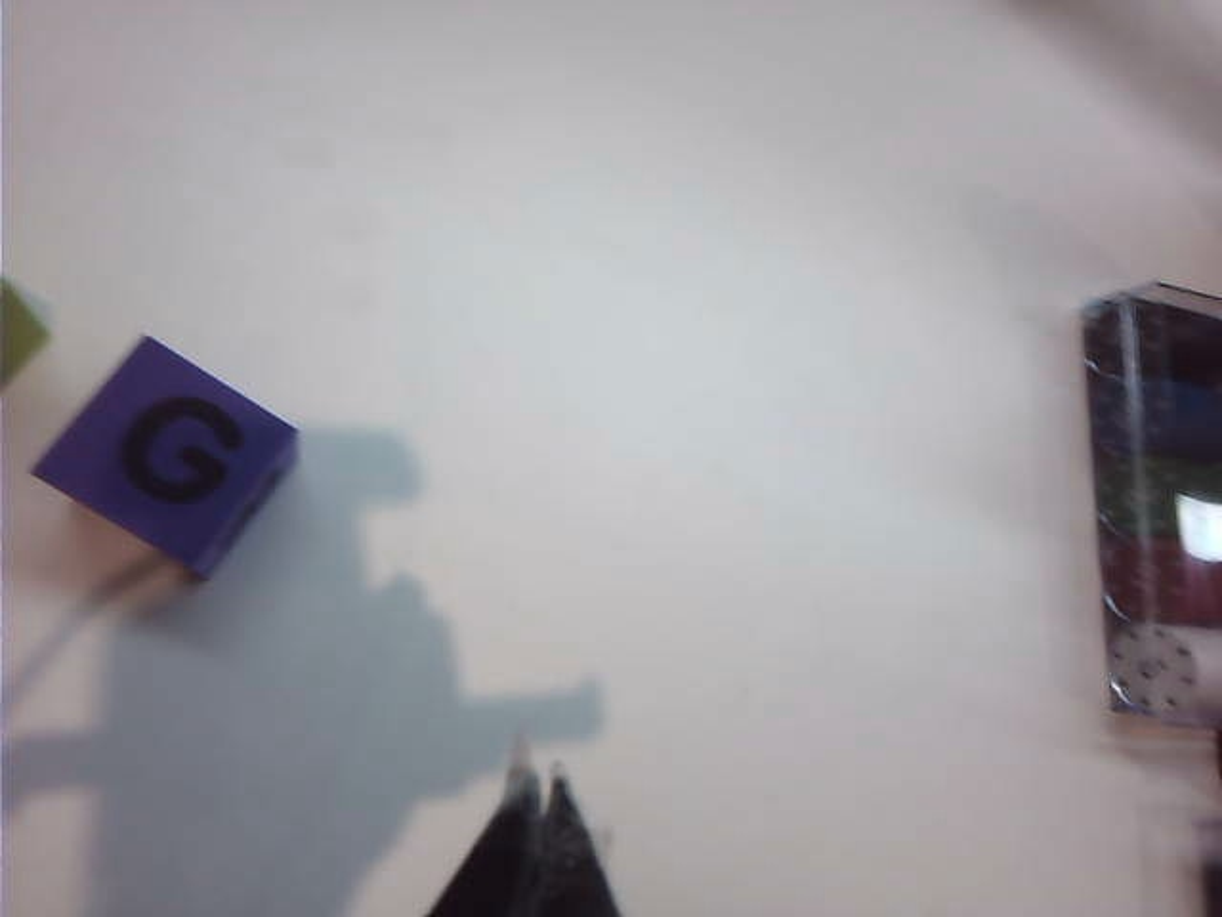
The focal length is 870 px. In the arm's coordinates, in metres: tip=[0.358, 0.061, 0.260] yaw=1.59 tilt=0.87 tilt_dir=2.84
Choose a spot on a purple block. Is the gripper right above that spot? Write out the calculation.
Purple block: pixel (172, 453)
Spot straight below the gripper: (367, 718)
Gap right in the picture ≈ -0.066 m
Gap up in the picture ≈ 0.074 m
Picture right, in the arm's axes = (cos(yaw), sin(yaw)) = (cos(1.59), sin(1.59)) = (-0.019, 1.000)
Picture up, in the arm's axes = (-sin(yaw), cos(yaw)) = (-1.000, -0.019)
Move = gap right × picture right + gap up × picture up = -0.066 × (-0.019, 1.000) + 0.074 × (-1.000, -0.019) = (-0.073, -0.067) m
New position = tip + move = (0.358, 0.061) + (-0.073, -0.067) = (0.285, -0.006) m
Distance to move = √((-0.073)² + (-0.067)²) = 0.099 m
Lined up (within 0.02 m)? 0.099 ≥ 0.02, so no
